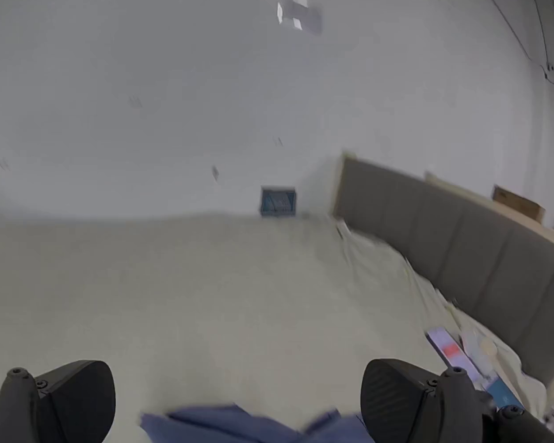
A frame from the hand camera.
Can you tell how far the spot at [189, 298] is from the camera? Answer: 50.9 centimeters
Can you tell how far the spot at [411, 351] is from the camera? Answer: 44.6 centimeters
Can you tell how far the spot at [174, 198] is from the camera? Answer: 100.3 centimeters
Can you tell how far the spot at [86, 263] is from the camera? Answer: 54.0 centimeters
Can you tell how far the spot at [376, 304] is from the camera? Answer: 58.9 centimeters
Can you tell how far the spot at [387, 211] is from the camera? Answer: 89.6 centimeters
